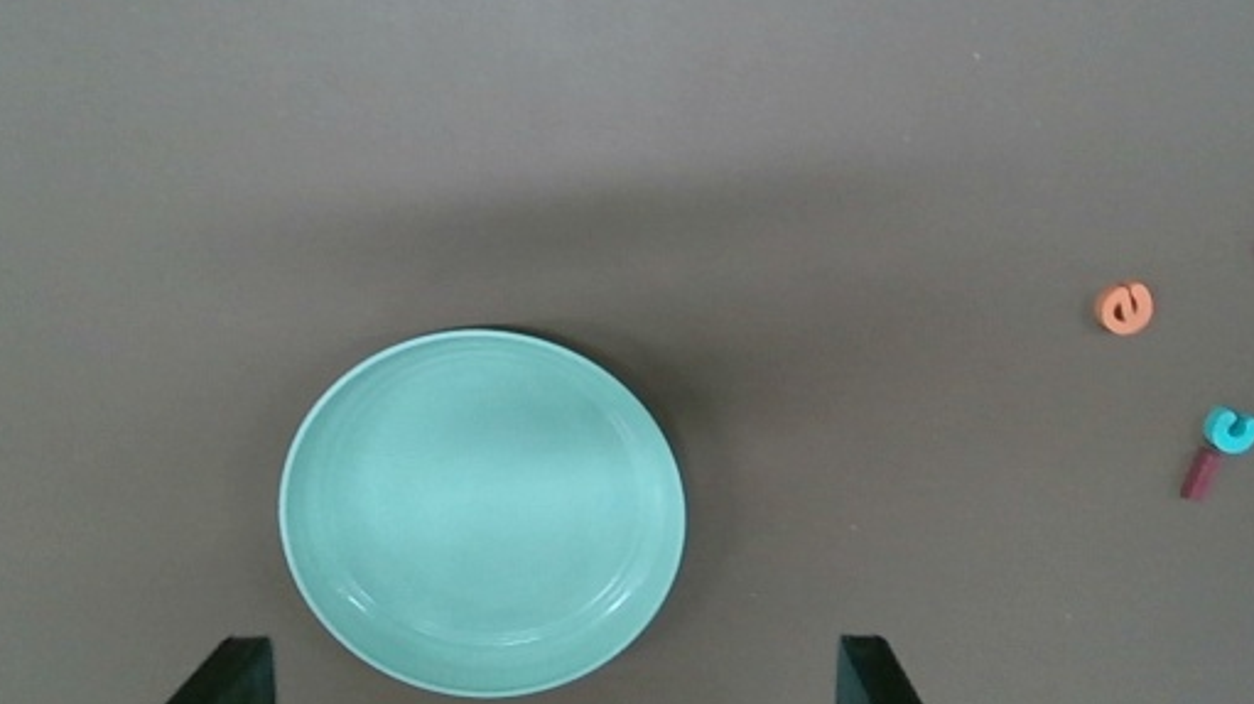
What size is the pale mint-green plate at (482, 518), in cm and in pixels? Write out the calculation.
Actual size ≈ 19.7 cm
Opposite edges: (280, 512), (683, 512)
Size in pixels = 683 − 280 = 403 px
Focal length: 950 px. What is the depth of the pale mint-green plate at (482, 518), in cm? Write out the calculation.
Distance = focal length × actual size ÷ size in pixels = 950 × 19.7 ÷ 403 = 46.4 cm
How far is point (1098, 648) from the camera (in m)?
0.524
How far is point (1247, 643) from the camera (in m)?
0.526
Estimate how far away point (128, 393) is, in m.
0.471
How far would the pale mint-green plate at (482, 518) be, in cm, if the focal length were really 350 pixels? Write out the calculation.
Distance = focal length × actual size ÷ size in pixels = 350 × 19.7 ÷ 403 = 17.1 cm
